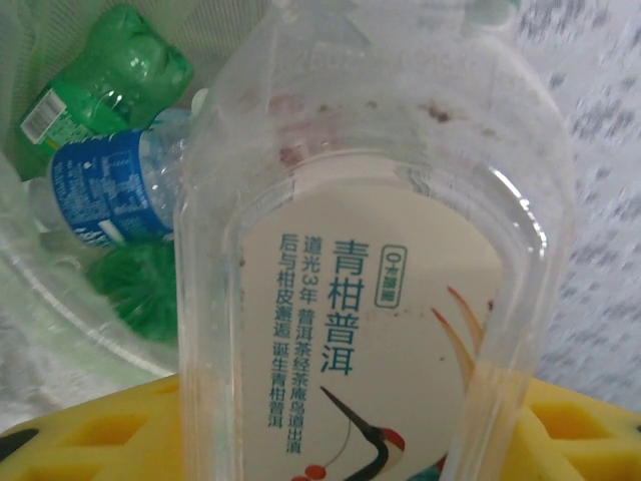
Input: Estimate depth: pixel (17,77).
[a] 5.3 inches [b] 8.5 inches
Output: [b]
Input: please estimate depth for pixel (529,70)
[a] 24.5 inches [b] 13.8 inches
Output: [b]
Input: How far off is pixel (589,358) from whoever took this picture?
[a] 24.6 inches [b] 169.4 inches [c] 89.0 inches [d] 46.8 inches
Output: [a]
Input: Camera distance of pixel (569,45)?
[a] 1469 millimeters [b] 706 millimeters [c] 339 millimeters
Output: [c]
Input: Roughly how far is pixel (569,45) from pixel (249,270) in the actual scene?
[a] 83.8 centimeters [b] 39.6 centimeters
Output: [b]
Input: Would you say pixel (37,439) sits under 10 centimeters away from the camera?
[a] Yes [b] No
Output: [a]
